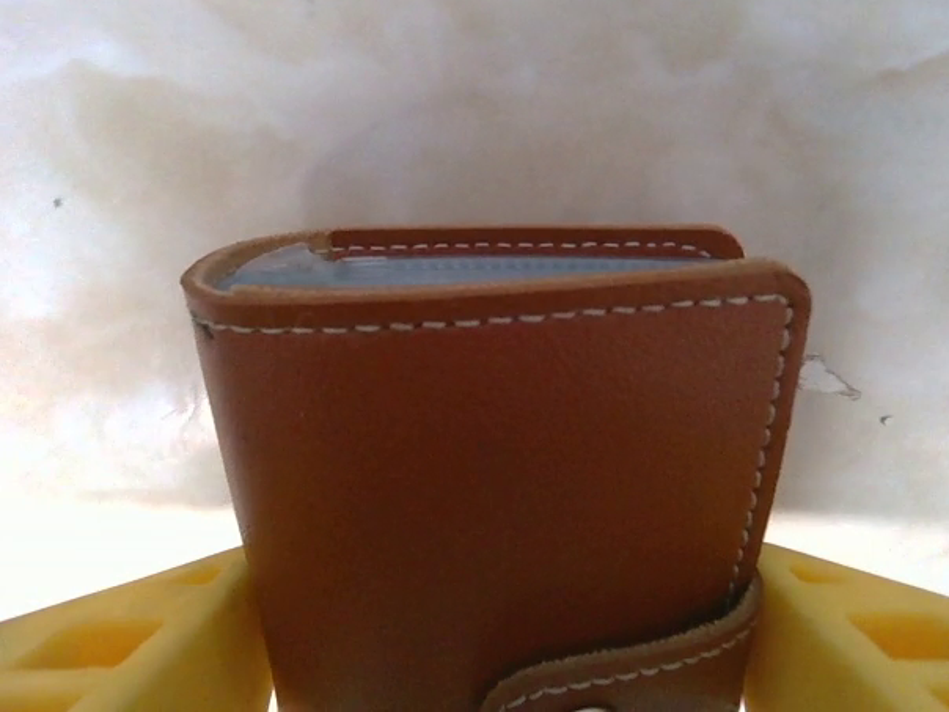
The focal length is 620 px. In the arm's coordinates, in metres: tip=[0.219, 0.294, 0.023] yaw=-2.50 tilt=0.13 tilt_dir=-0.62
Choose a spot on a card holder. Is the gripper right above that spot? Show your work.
Card holder: pixel (489, 461)
Spot straight below the gripper: (507, 575)
Offset right in the picture ≈ -0.001 m
Offset up in the picture ≈ 0.028 m
Picture right, in the arm's axes = (cos(yaw), sin(yaw)) = (cos(-2.50), sin(-2.50)) = (-0.801, -0.598)
Picture up, in the arm's axes = (-sin(yaw), cos(yaw)) = (0.598, -0.801)
Move = offset right * picture right + offset up * picture up = -0.001 * (-0.801, -0.598) + 0.028 * (0.598, -0.801) = (0.018, -0.022) m
Goal = tip + move = (0.219, 0.294) + (0.018, -0.022) = (0.237, 0.272) m
Length of the move = sqrt(0.018^2 + (-0.022)^2) = 0.028 m
Lined up (within 0.02 m)? 0.028 >= 0.02, so no
